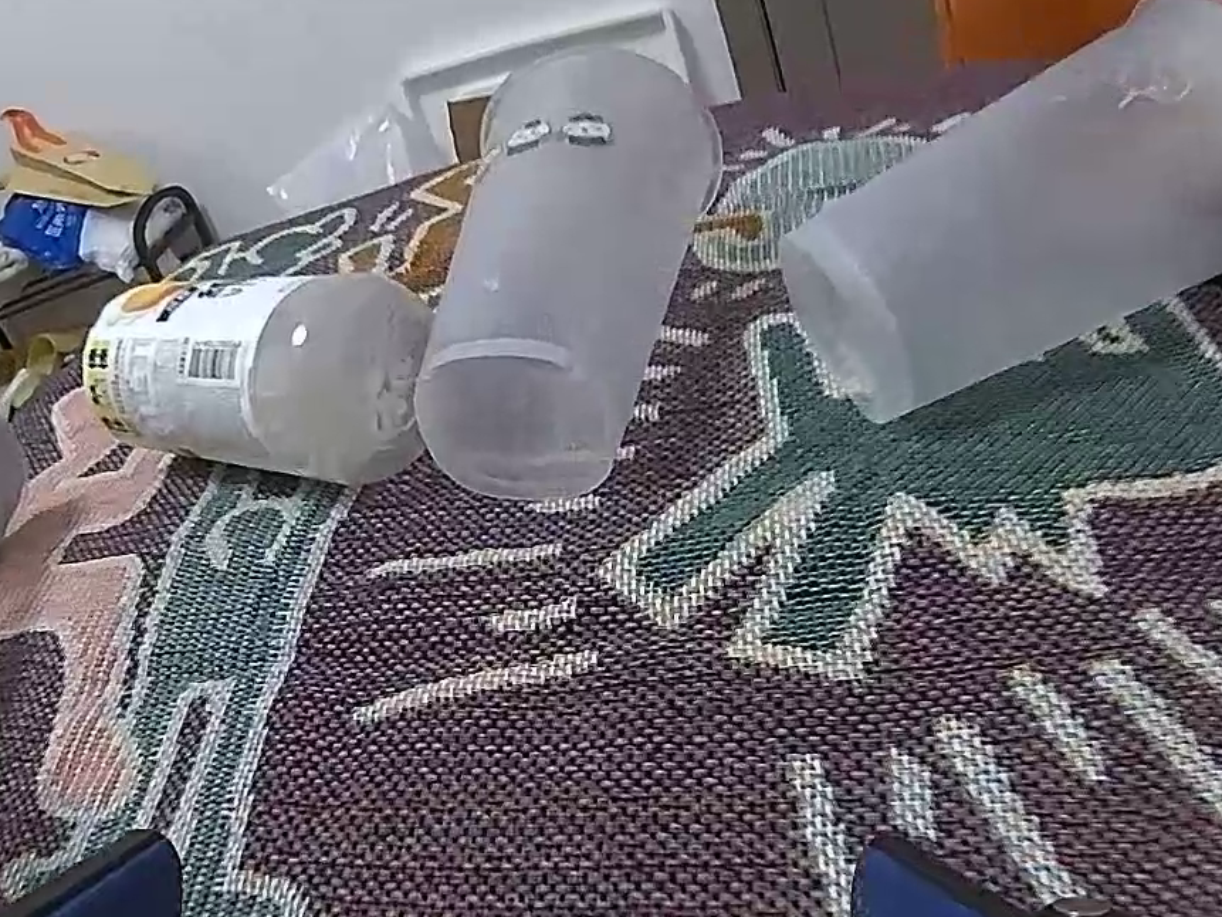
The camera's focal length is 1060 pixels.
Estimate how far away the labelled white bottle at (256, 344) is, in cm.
31.0
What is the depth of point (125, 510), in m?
0.358
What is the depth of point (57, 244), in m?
1.640
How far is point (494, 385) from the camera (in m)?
0.255
